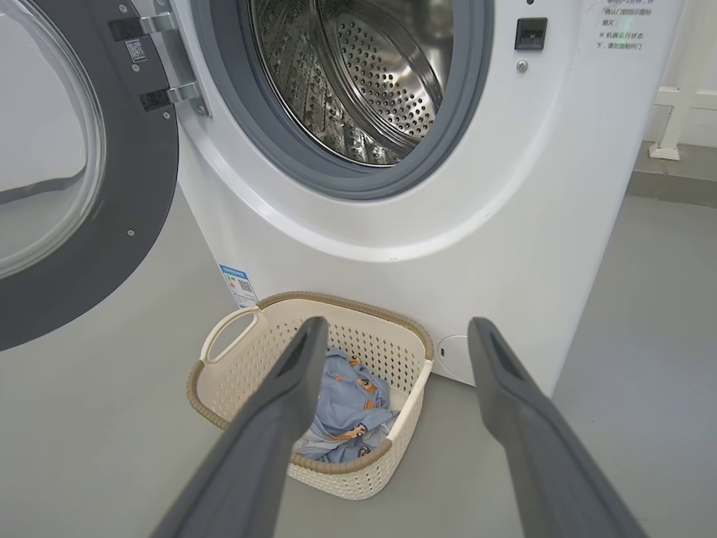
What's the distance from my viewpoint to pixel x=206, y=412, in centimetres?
~42.7 centimetres
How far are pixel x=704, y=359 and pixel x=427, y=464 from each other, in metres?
~0.456 metres
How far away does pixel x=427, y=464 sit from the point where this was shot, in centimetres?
~46.5 centimetres
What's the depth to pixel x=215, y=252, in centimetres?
~64.4 centimetres
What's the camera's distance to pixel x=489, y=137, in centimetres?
~31.6 centimetres
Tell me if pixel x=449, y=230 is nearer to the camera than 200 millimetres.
no
